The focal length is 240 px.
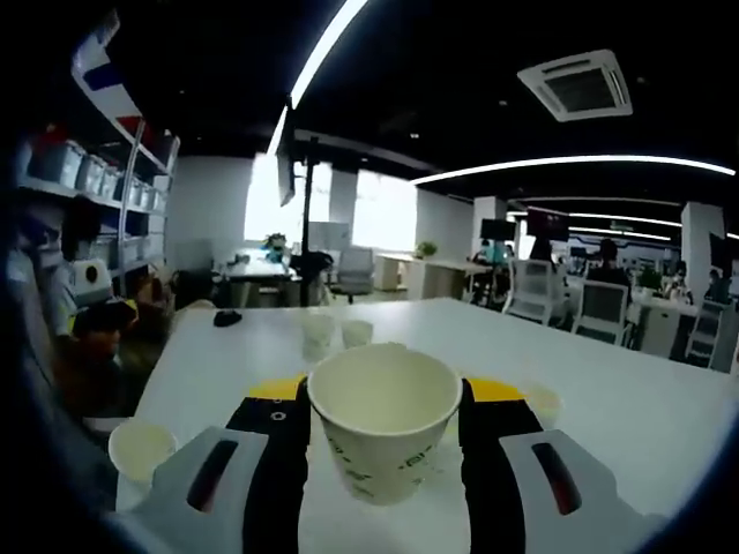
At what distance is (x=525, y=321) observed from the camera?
851 millimetres

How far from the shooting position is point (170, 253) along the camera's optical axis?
3.51m

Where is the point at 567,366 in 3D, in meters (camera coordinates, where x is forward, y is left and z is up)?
(0.455, -0.479, -0.249)

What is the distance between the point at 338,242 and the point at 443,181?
10.047ft

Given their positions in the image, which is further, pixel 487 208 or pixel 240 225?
pixel 487 208

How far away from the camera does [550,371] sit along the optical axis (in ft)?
1.46

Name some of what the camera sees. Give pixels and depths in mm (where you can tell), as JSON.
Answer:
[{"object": "white table", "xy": [647, 421]}, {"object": "white paper cup", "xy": [383, 444], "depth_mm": 73}]

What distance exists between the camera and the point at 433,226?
250.93 inches

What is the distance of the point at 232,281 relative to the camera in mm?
791

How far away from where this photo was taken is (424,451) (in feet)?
0.27

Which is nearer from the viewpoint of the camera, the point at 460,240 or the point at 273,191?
the point at 273,191

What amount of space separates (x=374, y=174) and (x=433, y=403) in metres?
5.99

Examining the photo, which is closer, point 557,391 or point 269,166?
point 557,391

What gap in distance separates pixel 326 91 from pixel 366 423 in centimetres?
337.5

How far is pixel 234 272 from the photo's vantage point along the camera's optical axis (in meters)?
0.85

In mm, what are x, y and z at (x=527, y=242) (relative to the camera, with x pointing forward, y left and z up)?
(6368, -4377, 796)

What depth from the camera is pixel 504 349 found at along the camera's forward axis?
0.59 metres

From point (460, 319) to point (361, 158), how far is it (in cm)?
487.7
